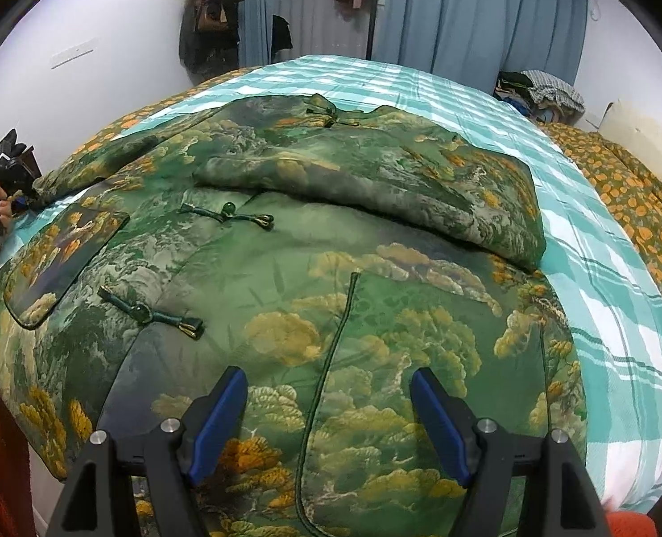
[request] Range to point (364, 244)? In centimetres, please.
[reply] about 17.7 cm
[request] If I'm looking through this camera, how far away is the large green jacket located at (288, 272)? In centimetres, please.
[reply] about 15.4 cm
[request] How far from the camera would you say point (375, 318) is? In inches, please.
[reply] about 5.4 in
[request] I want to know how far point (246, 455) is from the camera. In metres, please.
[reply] about 0.091 m
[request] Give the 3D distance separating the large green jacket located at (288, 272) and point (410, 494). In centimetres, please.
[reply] about 13.0 cm
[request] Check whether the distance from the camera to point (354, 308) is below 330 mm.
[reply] yes
